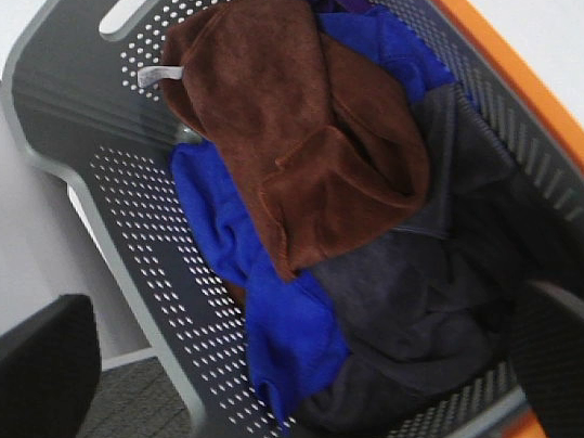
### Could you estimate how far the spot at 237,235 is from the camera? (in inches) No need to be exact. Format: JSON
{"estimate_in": 18}

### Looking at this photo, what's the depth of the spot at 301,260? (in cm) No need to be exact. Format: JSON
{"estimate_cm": 39}

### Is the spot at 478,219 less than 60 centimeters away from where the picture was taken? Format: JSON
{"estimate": true}

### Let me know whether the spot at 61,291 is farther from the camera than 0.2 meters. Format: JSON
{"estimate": true}

